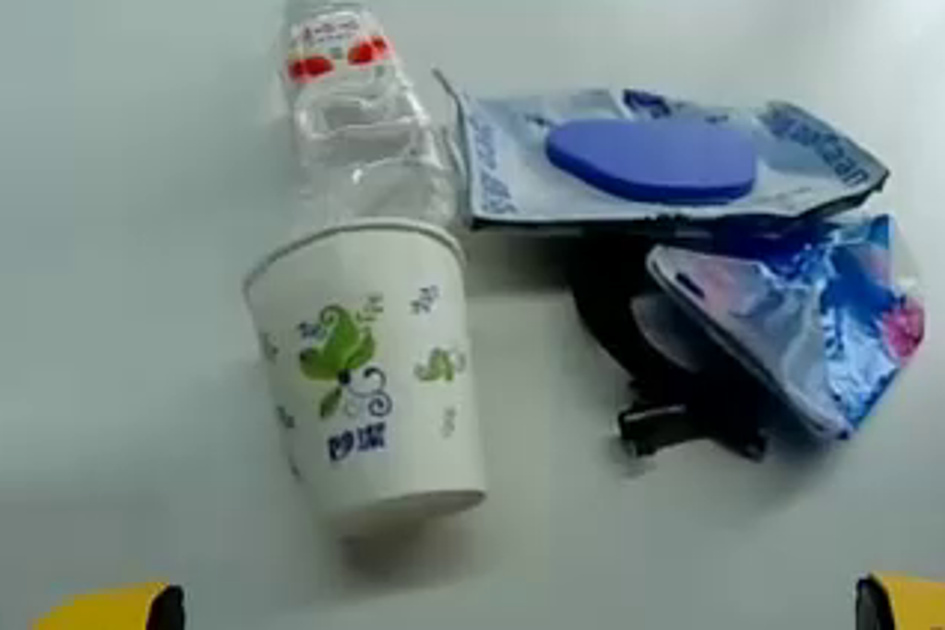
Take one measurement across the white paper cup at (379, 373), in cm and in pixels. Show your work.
Real span ≈ 5.8 cm
Opposite edges: (275, 400), (468, 350)
Span in the image = √((468 − 275)² + (400 − 350)²) = 199 px
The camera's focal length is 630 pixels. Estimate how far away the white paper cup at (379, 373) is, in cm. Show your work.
Distance = focal length × real span / span in the image = 630 × 5.8 / 199 = 18.4 cm
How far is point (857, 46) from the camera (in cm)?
47.0
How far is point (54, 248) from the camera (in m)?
0.231
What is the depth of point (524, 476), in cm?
21.3
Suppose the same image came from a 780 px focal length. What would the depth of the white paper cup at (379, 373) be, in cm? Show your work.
Distance = focal length × real span / span in the image = 780 × 5.8 / 199 = 22.7 cm
